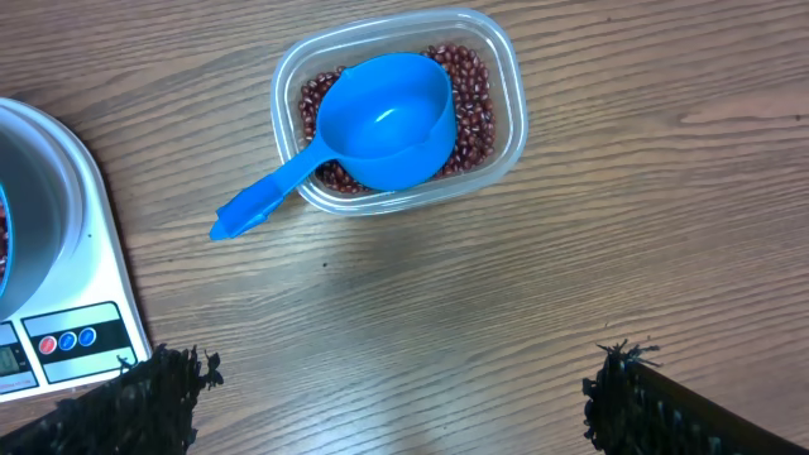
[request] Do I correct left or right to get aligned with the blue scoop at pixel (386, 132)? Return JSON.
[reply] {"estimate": "left"}
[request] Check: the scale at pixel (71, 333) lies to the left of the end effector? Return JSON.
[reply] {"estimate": true}
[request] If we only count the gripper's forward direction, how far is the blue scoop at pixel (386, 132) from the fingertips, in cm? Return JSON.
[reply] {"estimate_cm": 22.7}
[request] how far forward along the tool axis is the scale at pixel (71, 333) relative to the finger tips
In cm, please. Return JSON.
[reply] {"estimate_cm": 16.9}
